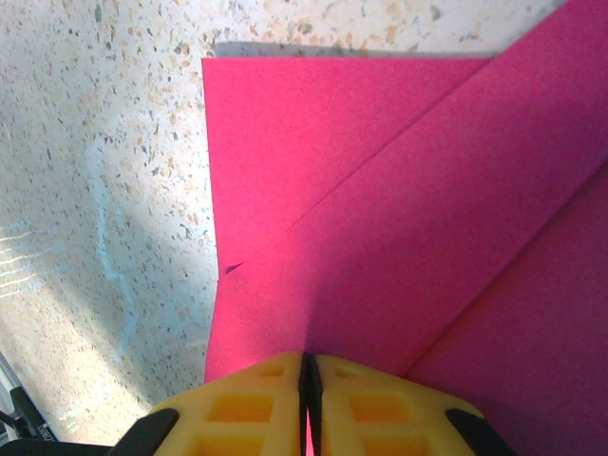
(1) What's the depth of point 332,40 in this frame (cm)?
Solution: 6.7 cm
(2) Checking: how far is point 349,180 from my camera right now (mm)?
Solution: 69 mm
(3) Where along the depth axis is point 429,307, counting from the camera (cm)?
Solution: 6.5 cm
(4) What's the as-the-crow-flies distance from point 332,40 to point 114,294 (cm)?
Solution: 14.8 cm
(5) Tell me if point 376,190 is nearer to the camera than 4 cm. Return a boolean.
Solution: false
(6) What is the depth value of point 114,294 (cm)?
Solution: 16.6 cm
